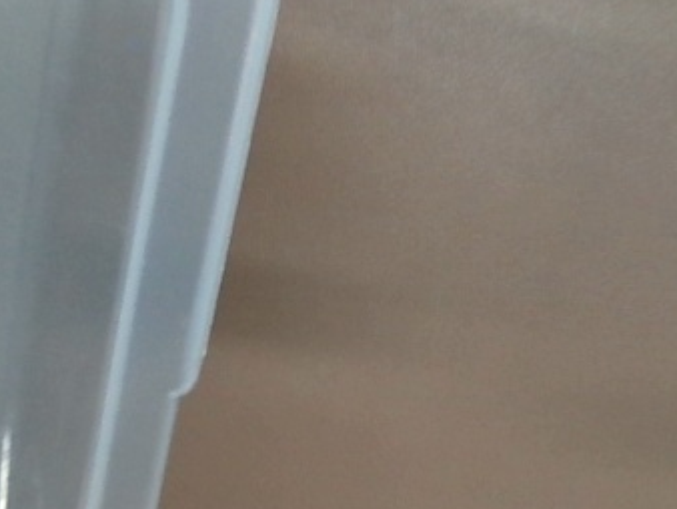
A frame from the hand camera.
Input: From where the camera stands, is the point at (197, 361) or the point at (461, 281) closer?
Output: the point at (197, 361)
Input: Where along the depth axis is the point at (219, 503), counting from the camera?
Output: approx. 358 mm
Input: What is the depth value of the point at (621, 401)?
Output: approx. 348 mm
